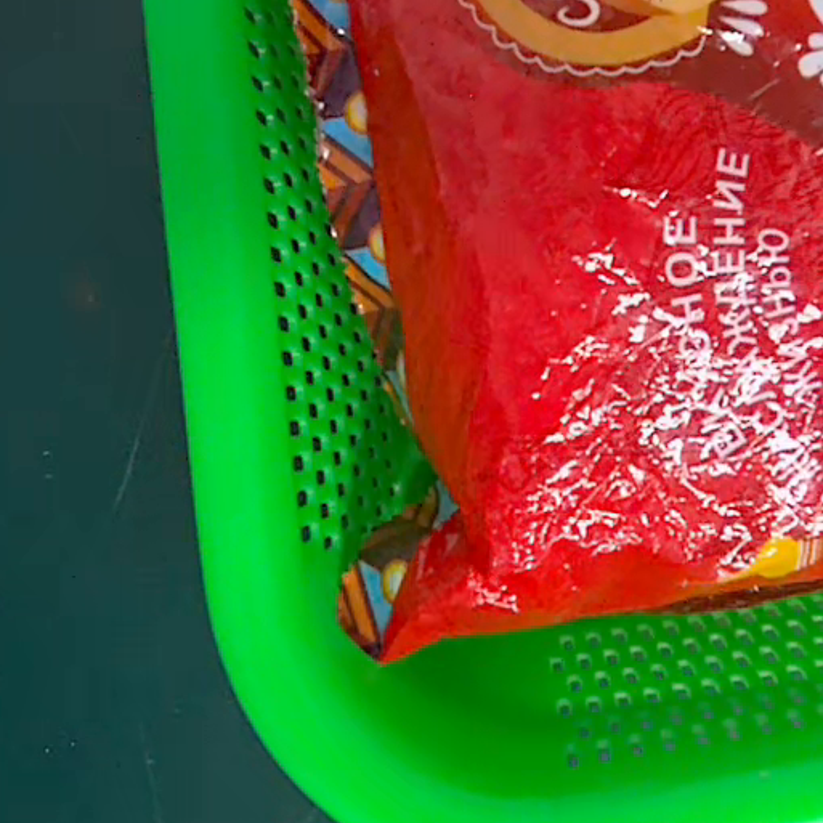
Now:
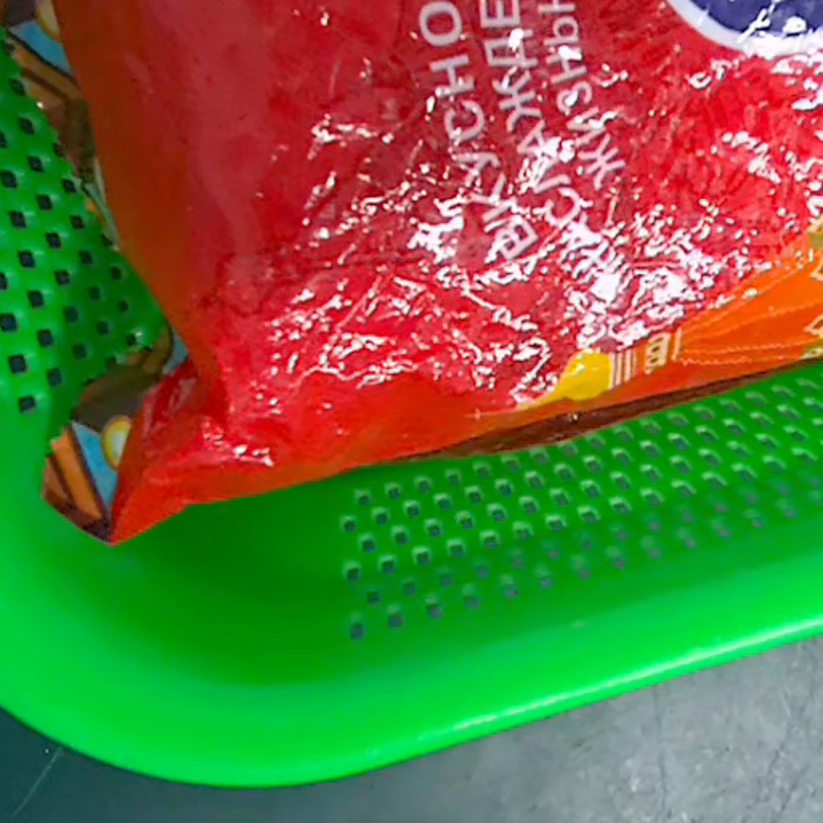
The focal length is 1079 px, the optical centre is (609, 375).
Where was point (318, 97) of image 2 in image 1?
[582, 322]
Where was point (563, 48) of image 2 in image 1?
[778, 291]
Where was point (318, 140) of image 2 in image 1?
[580, 356]
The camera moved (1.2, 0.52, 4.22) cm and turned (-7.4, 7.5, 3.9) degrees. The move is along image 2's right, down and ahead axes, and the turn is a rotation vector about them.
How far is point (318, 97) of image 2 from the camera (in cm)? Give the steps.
Match in image 1: (582, 322)
Lens distortion: small, but non-square pixels can throw off triangulation
Estimated depth ≈ 17.0 cm
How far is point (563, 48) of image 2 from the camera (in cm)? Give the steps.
Match in image 1: (778, 291)
Lens distortion: small, but non-square pixels can throw off triangulation
Estimated depth ≈ 18.1 cm
